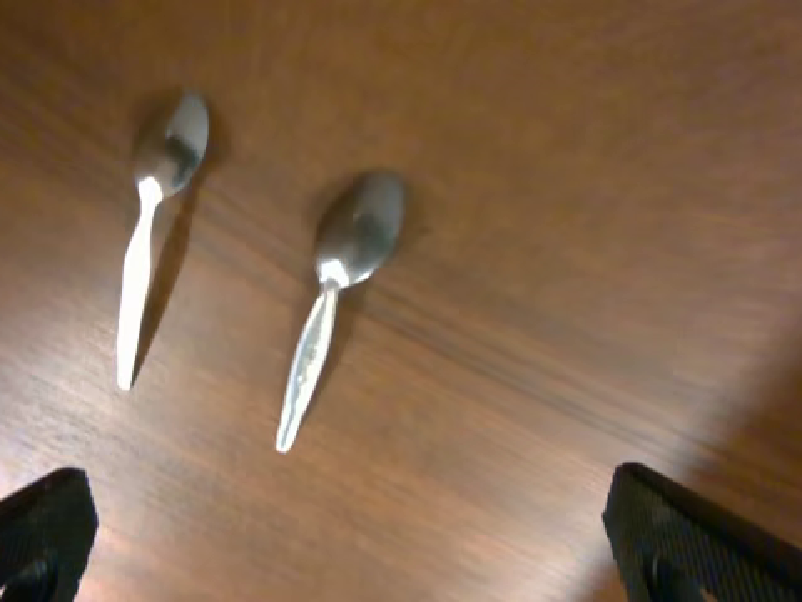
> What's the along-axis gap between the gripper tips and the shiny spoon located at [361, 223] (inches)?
Around 5 in to go.
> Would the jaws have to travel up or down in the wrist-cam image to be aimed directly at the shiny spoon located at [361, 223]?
Go up to aim at the shiny spoon located at [361, 223].
